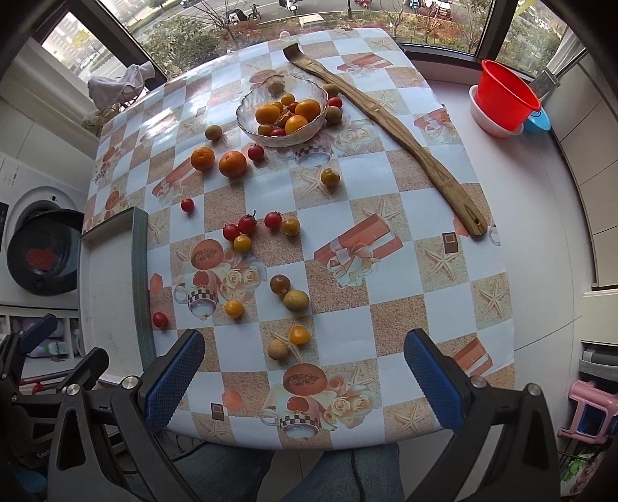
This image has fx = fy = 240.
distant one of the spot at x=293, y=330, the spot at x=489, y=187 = spot at x=489, y=187
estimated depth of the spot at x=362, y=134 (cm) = 29.0
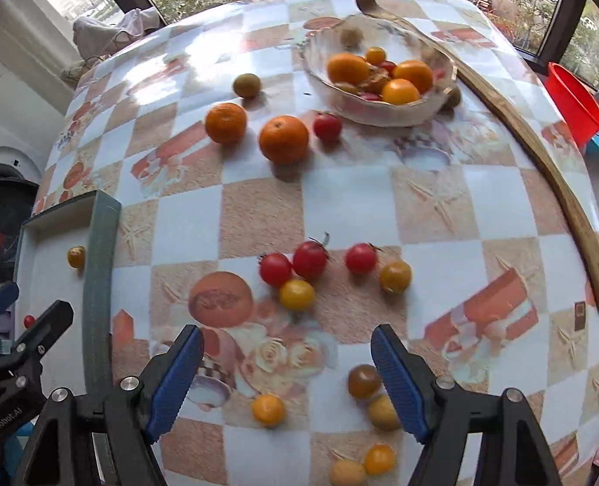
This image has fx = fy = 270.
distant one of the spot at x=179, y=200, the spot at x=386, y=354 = spot at x=179, y=200
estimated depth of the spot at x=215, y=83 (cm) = 25.2
